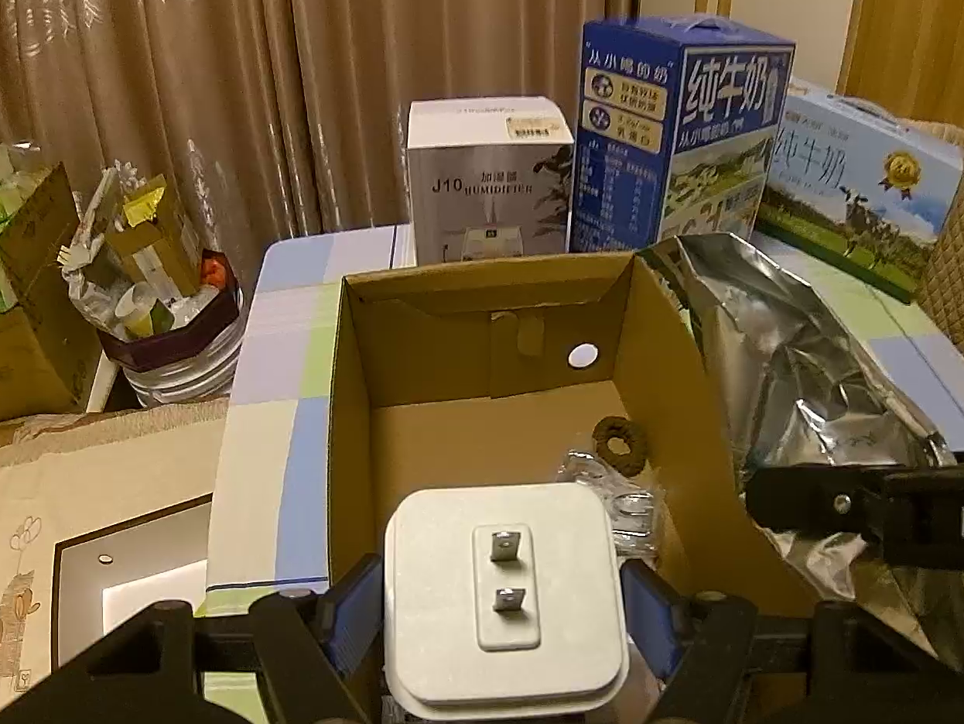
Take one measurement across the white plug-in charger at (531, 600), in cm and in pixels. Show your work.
Physical size ~ 5.6 cm
Edges: (384, 608), (621, 596)
Size in pixels = sqrt((621 - 384)**2 + (608 - 596)**2) = 237 px
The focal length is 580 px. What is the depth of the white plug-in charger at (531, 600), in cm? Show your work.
Depth = focal length * physical size / size in pixels = 580 * 5.6 / 237 = 13.7 cm
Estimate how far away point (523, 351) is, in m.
0.443
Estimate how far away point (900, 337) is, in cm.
55.3
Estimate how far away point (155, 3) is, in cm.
90.8
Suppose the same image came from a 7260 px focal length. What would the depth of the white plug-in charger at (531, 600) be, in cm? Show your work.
Depth = focal length * physical size / size in pixels = 7260 * 5.6 / 237 = 171.5 cm
